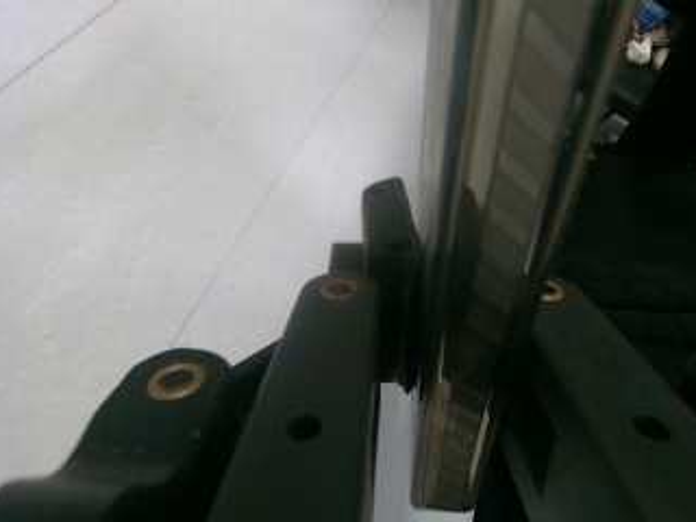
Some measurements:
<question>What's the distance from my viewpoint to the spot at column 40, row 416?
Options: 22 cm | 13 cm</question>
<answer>13 cm</answer>
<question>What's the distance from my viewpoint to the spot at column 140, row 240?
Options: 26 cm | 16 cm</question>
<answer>16 cm</answer>
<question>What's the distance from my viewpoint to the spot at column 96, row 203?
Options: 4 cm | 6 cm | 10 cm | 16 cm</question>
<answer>16 cm</answer>
